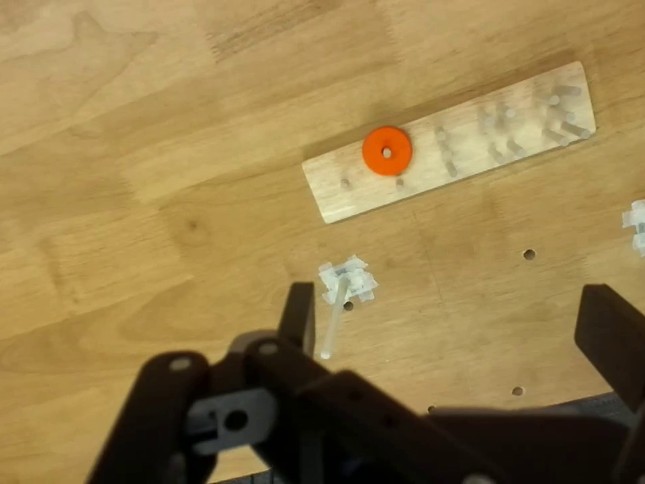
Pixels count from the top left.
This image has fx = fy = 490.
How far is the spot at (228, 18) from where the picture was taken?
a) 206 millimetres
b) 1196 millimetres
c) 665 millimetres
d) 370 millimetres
d
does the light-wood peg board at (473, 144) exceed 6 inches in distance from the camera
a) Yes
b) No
a
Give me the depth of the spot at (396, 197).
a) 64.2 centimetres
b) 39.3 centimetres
b
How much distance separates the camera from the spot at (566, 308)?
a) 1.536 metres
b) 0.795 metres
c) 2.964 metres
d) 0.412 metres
d
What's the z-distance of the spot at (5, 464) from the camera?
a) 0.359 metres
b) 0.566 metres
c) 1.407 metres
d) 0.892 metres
b
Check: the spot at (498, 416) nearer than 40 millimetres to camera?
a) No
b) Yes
a
